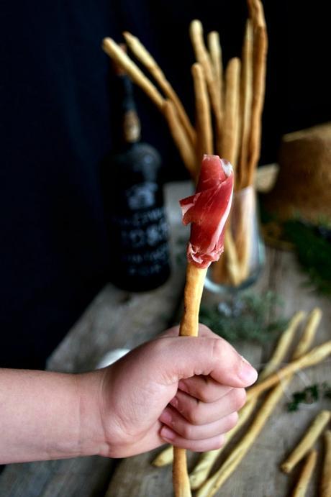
The actual length of the glass jar at pixel <239, 247> is close to one hundred twenty-five millimetres.
The real-world width of the breadstick at pixel <257, 90> is close to twelve millimetres.
End to end, the sprig of thyme at pixel <244, 317> spans about ninety-six millimetres.
